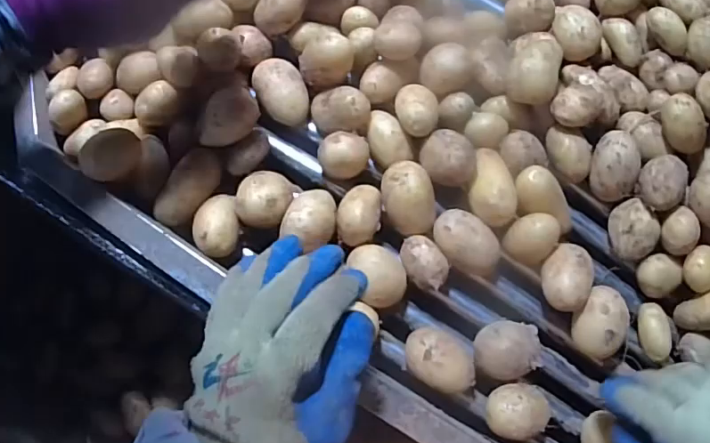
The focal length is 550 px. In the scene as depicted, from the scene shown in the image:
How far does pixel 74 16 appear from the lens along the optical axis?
1.040ft

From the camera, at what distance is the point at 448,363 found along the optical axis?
404mm

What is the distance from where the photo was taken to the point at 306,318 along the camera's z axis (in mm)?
303

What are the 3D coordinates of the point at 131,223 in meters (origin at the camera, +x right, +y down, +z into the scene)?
(-0.178, -0.002, 0.413)

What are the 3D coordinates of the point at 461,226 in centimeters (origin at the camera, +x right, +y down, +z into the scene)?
(8.2, 0.3, 41.9)

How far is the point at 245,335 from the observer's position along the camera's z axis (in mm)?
301

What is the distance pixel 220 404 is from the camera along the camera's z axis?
287 mm

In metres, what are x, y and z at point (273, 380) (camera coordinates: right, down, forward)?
(-0.044, 0.086, 0.286)

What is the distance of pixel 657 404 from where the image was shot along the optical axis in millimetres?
312

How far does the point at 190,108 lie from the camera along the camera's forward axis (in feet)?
1.48

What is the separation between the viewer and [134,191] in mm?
435

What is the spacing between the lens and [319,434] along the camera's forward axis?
293 mm
